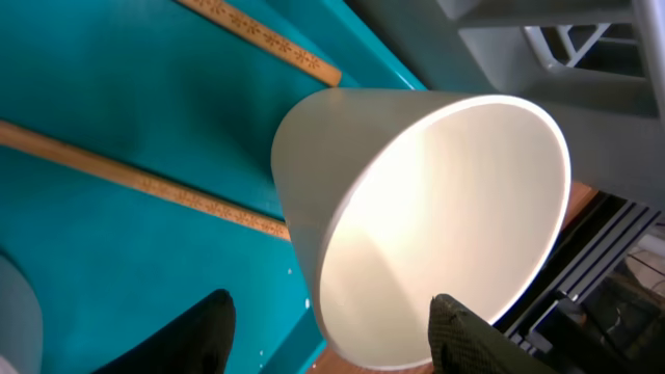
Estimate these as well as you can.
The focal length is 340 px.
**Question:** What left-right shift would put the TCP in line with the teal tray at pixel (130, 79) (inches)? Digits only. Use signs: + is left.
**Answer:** +2.7

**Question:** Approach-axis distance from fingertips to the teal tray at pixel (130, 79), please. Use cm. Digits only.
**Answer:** 4.6

